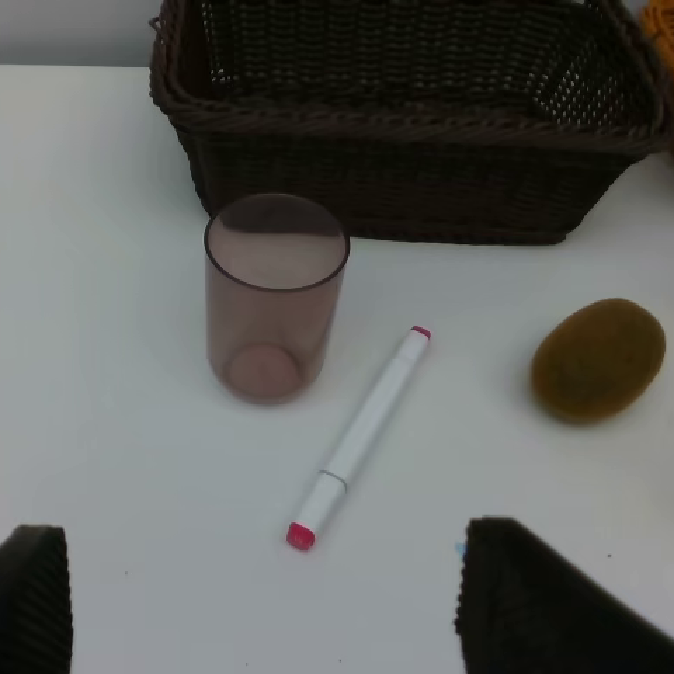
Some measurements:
Straight-line distance, gripper fingertips to the white marker at (x=364, y=435)? I need it in cm. Tell me briefly. Answer: Approximately 33.5 cm.
How deep is the dark basket at (x=403, y=134) relative to the fingertips, in the gripper's pointing direction? I need it in cm. Tell me briefly. Answer: Roughly 38.4 cm ahead of the tips.
Which is closer, the mauve cup at (x=277, y=296) or the brown kiwi at (x=597, y=360), to the gripper fingertips? Answer in a sentence. Answer: The mauve cup — that one's closer.
what's the side-to-side gap from the fingers to the dark basket at (x=403, y=134)
I need it in cm. Tell me briefly. Answer: 8.9 cm right.
